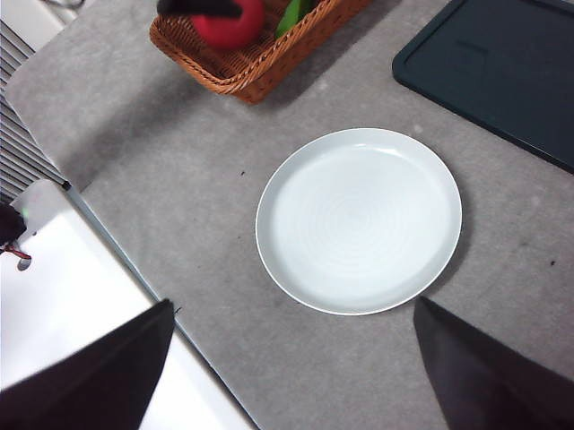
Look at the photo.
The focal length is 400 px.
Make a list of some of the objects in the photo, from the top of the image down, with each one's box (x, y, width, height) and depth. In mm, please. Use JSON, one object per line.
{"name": "brown wicker basket", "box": [150, 0, 221, 103], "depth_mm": 420}
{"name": "red apple", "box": [191, 0, 74, 49], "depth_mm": 472}
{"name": "white plate", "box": [256, 129, 206, 185], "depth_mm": 378}

